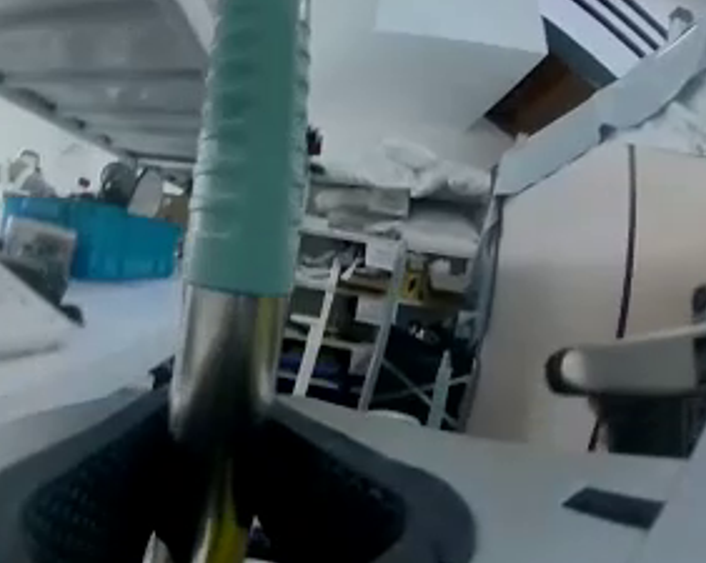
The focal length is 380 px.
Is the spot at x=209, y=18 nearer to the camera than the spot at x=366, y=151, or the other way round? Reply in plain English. The nearer one is the spot at x=209, y=18.
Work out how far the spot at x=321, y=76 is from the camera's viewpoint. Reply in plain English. It's roughly 253.5 cm from the lens.
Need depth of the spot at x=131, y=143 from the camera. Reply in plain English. It's 105.5 cm away.
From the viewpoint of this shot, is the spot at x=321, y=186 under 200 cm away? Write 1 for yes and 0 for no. 0
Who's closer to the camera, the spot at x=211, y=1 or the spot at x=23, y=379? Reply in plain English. Should be the spot at x=23, y=379.
